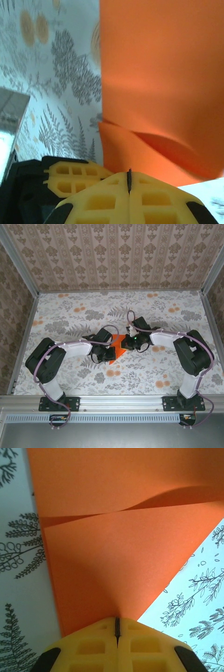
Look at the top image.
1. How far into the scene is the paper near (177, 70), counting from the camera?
Approx. 10 centimetres.
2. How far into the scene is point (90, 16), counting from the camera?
Approx. 14 centimetres.
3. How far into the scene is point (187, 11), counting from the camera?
Approx. 8 centimetres.
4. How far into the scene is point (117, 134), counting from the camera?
Approx. 15 centimetres.
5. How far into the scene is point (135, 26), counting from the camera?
Approx. 11 centimetres.
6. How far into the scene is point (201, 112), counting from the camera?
Approx. 9 centimetres.
